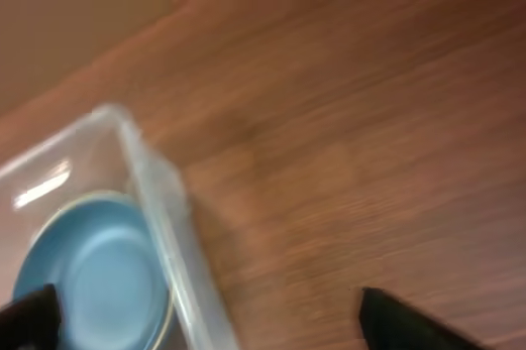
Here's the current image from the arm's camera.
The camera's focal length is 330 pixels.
> Is the gripper to the left of the blue bowl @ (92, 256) in the image?
(A) Yes (B) No
B
> What is the projected distance from the fingertips to the blue bowl along the approach direction?
(A) 24.2 centimeters (B) 52.4 centimeters
A
